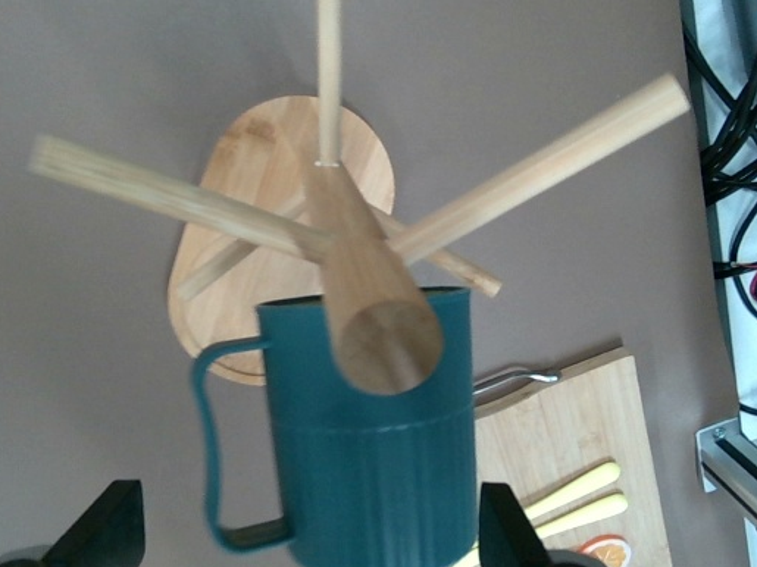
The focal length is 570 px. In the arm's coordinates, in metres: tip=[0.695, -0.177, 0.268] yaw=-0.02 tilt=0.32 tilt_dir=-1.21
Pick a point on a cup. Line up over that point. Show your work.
Cup: at (377, 470)
Going straight down, the gripper lands at: (307, 470)
Offset right in the image ≈ 0.021 m
Offset up in the image ≈ 0.004 m
Image right, in the arm's axes = (cos(yaw), sin(yaw)) = (cos(-0.02), sin(-0.02)) = (1.000, -0.020)
Image up, in the arm's axes = (-sin(yaw), cos(yaw)) = (0.020, 1.000)
Move = offset right · image right + offset up · image up = 0.021 · (1.000, -0.020) + 0.004 · (0.020, 1.000) = (0.021, 0.004) m
Target = tip + move = (0.695, -0.177) + (0.021, 0.004) = (0.716, -0.173) m
Length of the move = √(0.021² + 0.004²) = 0.021 m
Lined up before the move (within 0.02 m)? 0.021 ≥ 0.02, so no
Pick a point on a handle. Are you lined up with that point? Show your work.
Handle: at (265, 535)
Going straight down, the gripper lands at: (307, 470)
Offset right in the image ≈ -0.016 m
Offset up in the image ≈ -0.030 m
Image right, in the arm's axes = (cos(yaw), sin(yaw)) = (cos(-0.02), sin(-0.02)) = (1.000, -0.020)
Image up, in the arm's axes = (-sin(yaw), cos(yaw)) = (0.020, 1.000)
Move = offset right · image right + offset up · image up = -0.016 · (1.000, -0.020) + (-0.030) · (0.020, 1.000) = (-0.017, -0.030) m
Target = tip + move = (0.695, -0.177) + (-0.017, -0.030) = (0.678, -0.207) m
Length of the move = √((-0.017)² + (-0.030)²) = 0.034 m
Lined up (within 0.02 m)? 0.034 ≥ 0.02, so no
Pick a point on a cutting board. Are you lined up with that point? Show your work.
Cutting board: at (543, 434)
Going straight down, the gripper lands at: (307, 470)
Offset right in the image ≈ 0.207 m
Offset up in the image ≈ -0.173 m, after correcting for the viewing angle (in raw pixels, the point is above the landing spot)
Image right, in the arm's axes = (cos(yaw), sin(yaw)) = (cos(-0.02), sin(-0.02)) = (1.000, -0.020)
Image up, in the arm's axes = (-sin(yaw), cos(yaw)) = (0.020, 1.000)
Move = offset right · image right + offset up · image up = 0.207 · (1.000, -0.020) + (-0.173) · (0.020, 1.000) = (0.204, -0.177) m
Target = tip + move = (0.695, -0.177) + (0.204, -0.177) = (0.899, -0.354) m
Length of the move = √(0.204² + (-0.177)²) = 0.270 m
Lined up (within 0.02 m)? 0.270 ≥ 0.02, so no
